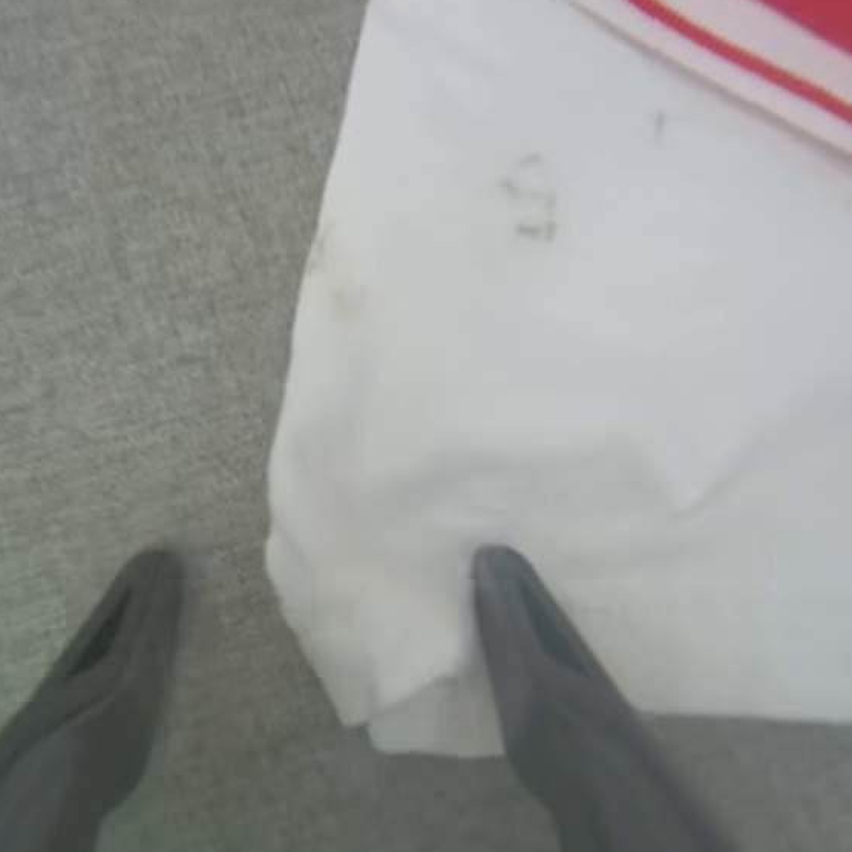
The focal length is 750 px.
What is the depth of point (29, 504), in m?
0.10
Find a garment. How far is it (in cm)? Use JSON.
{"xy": [697, 360], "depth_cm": 10.3}
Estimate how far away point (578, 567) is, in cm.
10.2
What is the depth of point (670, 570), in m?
0.10
